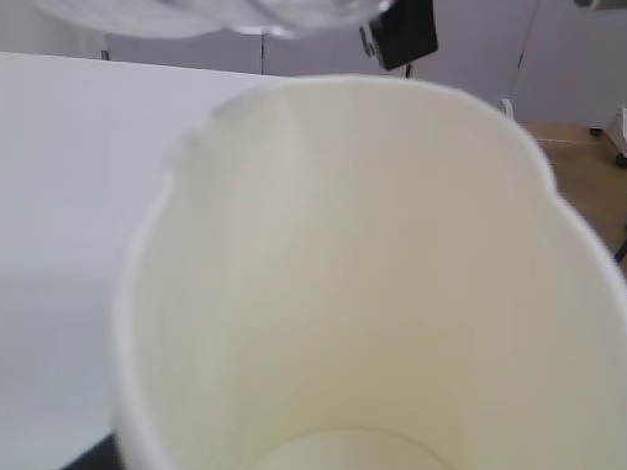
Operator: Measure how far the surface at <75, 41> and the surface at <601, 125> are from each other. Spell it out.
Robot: one hundred sixty centimetres
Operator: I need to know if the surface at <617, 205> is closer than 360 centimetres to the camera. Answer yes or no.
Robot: yes
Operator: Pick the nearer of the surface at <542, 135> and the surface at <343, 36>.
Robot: the surface at <343, 36>
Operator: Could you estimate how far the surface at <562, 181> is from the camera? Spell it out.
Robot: one hundred eighty-one centimetres
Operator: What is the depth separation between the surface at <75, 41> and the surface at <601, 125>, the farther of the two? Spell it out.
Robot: sixty-five centimetres
